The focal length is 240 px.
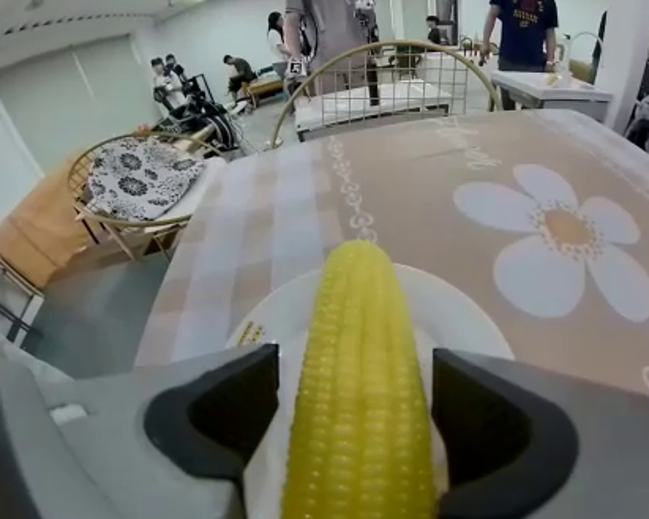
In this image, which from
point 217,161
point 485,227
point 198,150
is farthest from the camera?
point 198,150

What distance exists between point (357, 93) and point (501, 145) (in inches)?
41.44

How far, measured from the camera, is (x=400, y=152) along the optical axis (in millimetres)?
246

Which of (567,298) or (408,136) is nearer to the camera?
(567,298)

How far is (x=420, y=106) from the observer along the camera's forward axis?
84.3 cm

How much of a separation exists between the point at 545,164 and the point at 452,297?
0.214 m

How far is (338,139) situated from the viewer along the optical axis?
297 mm

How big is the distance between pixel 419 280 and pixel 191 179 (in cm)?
88.0

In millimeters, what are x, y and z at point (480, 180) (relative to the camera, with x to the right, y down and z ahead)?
(147, -73, 187)

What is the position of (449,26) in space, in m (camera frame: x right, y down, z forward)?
(2.851, -5.510, 3.553)

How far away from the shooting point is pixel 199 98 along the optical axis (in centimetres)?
143.1

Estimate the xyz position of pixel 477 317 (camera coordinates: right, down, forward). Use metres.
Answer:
(0.080, 0.033, 0.109)

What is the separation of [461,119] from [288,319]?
351 millimetres

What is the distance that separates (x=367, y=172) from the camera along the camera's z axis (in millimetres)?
233

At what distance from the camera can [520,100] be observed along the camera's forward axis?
0.914 metres

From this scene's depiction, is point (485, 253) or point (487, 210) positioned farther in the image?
point (487, 210)

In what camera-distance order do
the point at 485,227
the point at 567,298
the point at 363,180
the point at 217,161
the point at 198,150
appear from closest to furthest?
the point at 567,298, the point at 485,227, the point at 363,180, the point at 217,161, the point at 198,150

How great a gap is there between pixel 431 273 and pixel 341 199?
0.109m

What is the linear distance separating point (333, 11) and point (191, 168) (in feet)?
3.632

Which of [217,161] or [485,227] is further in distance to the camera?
[217,161]

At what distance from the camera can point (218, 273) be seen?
0.614 ft

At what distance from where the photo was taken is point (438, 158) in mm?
223

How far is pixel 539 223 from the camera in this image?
5.60 inches
